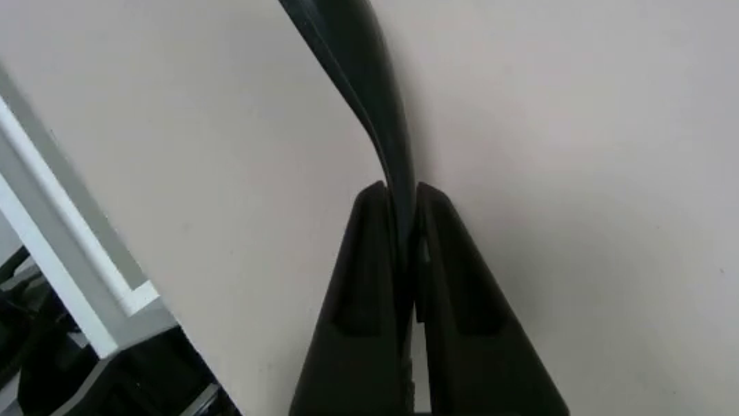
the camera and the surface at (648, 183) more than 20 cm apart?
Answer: no
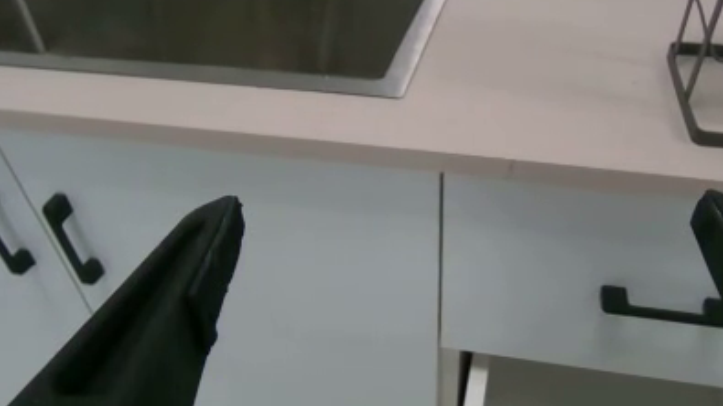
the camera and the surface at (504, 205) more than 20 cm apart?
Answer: yes
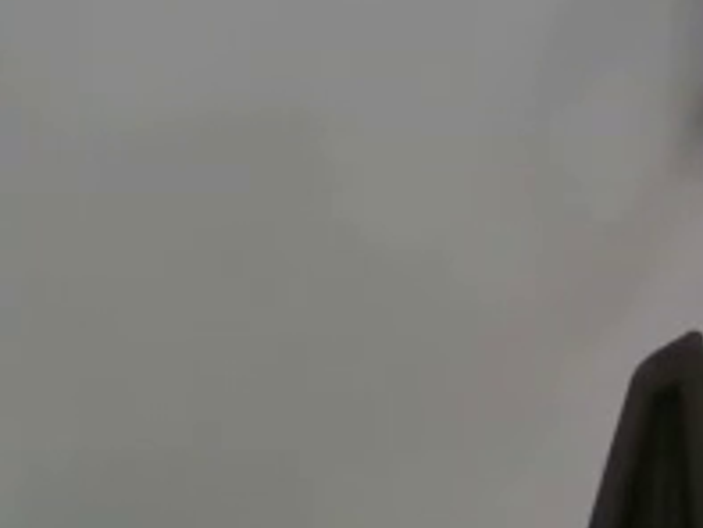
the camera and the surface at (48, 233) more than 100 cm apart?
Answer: no
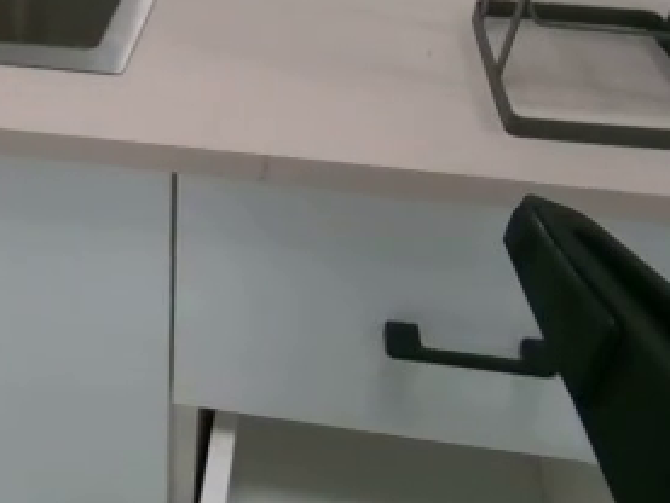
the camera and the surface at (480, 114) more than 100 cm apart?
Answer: no
